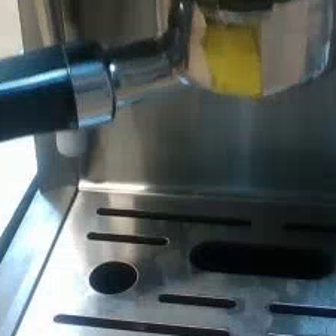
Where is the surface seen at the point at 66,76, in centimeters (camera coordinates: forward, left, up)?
(26.1, 2.9, 2.6)

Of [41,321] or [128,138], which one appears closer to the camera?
[41,321]

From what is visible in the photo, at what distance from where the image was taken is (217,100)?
0.363m

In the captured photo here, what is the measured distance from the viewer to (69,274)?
355 millimetres

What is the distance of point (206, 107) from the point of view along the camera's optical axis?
367 mm

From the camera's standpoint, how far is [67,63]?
264 mm

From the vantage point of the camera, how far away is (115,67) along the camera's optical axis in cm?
26.7

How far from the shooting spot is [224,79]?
0.262m

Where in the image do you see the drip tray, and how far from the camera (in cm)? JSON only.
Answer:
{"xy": [251, 333], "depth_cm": 32.3}

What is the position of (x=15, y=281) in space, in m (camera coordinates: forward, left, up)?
(0.359, 0.061, -0.045)

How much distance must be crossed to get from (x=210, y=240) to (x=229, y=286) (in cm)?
2.7

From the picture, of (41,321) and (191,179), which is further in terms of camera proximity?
(191,179)

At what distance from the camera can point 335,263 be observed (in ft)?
1.145

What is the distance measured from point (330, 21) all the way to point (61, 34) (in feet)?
0.432

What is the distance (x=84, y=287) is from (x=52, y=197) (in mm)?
66

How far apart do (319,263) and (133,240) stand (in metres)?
0.076

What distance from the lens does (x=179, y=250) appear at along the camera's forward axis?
36.1 cm
